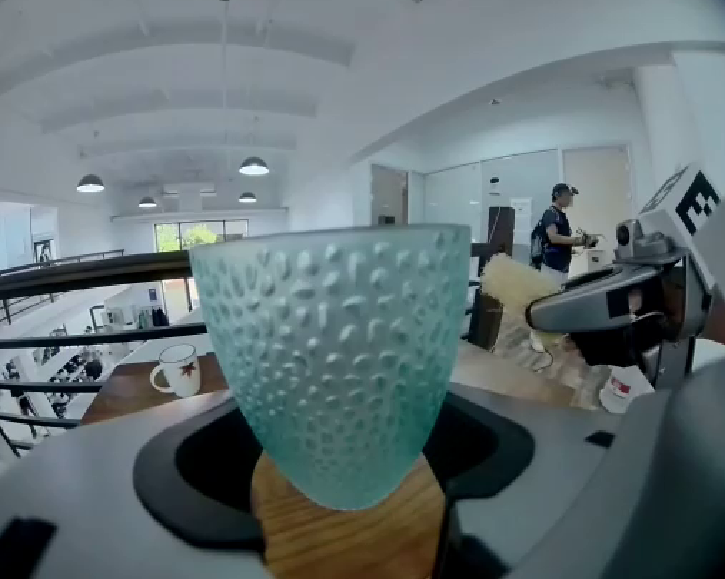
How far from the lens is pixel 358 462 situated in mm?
76

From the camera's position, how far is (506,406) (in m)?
0.072

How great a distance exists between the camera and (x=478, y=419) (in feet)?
0.227

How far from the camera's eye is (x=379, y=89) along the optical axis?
6.639 feet

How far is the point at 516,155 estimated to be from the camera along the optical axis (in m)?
2.899

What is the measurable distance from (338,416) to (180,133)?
519.8cm

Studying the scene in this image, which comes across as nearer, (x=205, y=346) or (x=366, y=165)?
(x=205, y=346)

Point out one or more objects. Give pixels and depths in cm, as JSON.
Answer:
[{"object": "cup", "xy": [336, 338], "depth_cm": 5.5}]

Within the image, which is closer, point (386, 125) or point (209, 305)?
point (209, 305)

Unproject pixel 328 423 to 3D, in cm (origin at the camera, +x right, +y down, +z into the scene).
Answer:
(-1.0, 4.5, 6.5)

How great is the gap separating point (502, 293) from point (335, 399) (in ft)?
0.561

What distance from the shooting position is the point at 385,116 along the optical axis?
2.111 metres

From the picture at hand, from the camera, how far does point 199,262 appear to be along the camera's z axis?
2.17 inches

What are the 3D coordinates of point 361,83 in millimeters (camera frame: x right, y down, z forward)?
(67, -2751, 2225)

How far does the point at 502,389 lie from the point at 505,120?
415.9 centimetres

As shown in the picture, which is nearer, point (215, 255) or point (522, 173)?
point (215, 255)

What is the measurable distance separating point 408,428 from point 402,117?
8.751 ft

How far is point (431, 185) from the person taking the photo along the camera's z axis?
14.435ft
